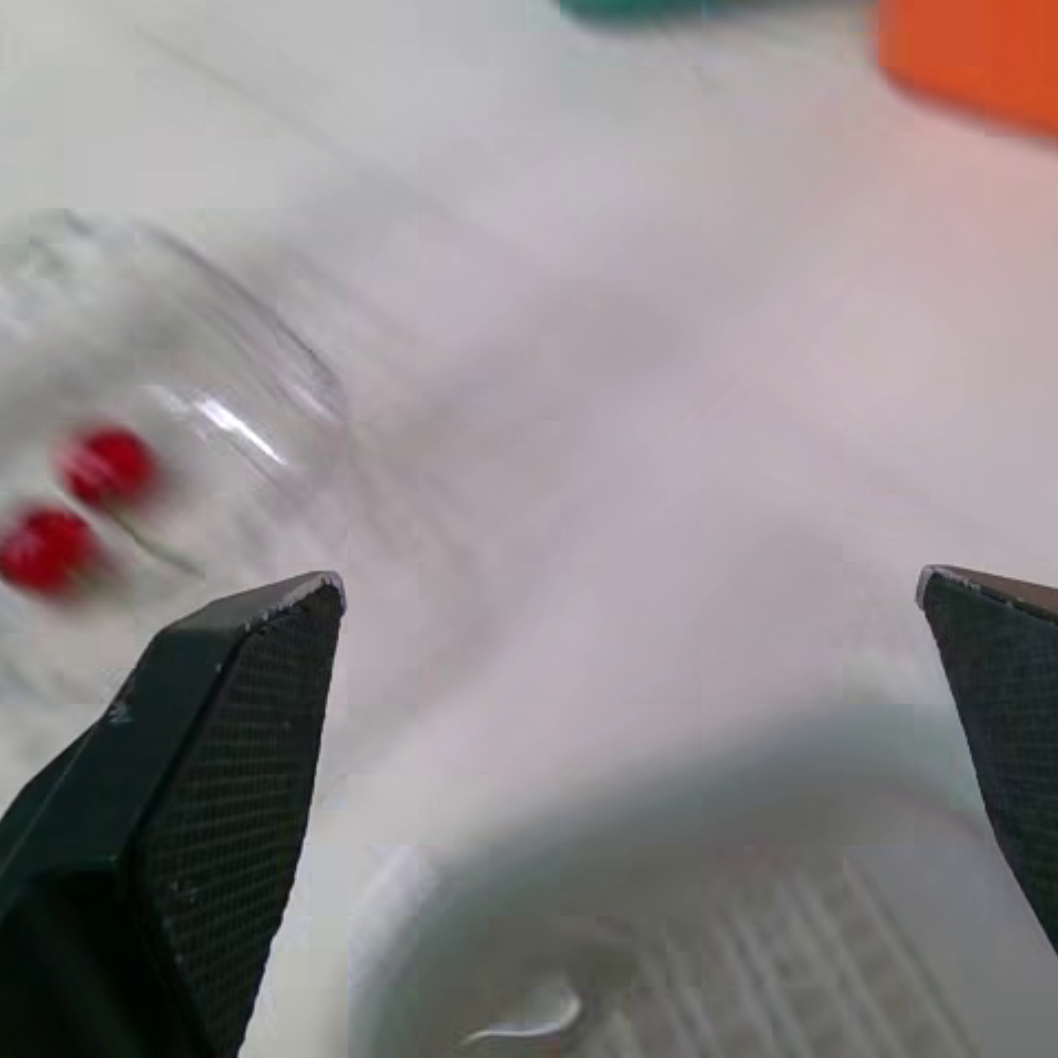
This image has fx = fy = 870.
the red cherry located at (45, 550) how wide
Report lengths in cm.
Best guess: 2.9 cm.
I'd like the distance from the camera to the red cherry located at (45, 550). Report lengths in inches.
Its depth is about 11.2 in.
